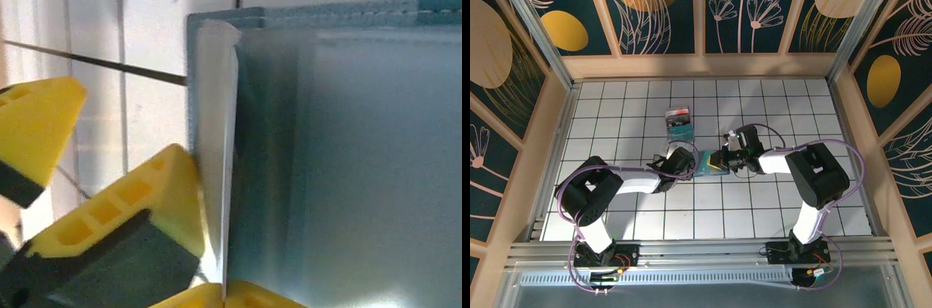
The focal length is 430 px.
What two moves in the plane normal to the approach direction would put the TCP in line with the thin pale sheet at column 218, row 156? left: 0.001m, up: 0.012m
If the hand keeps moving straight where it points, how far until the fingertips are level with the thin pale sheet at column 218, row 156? roughly 0.047m
